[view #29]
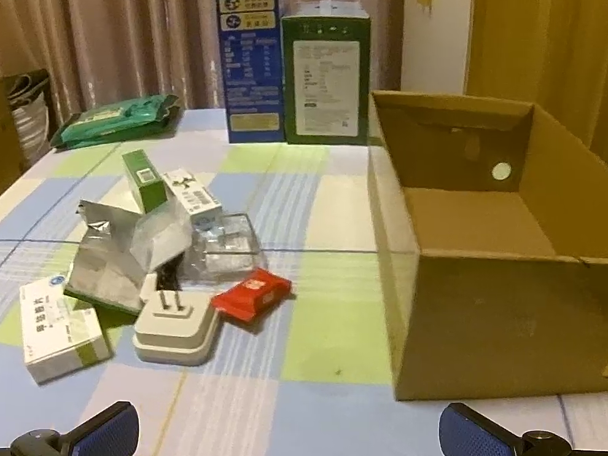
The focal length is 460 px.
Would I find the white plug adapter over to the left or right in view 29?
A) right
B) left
B) left
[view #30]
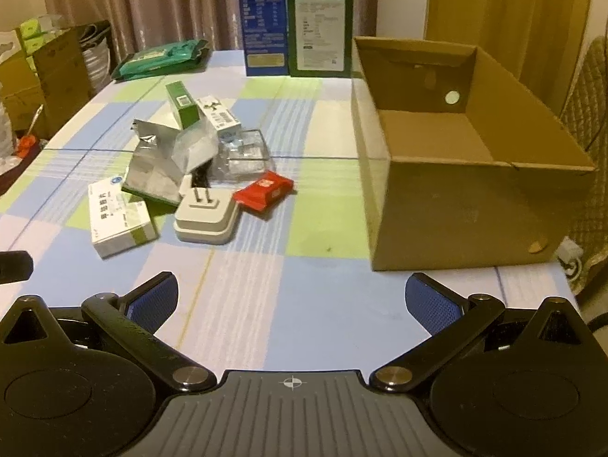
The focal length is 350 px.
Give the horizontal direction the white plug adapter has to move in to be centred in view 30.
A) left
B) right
B) right
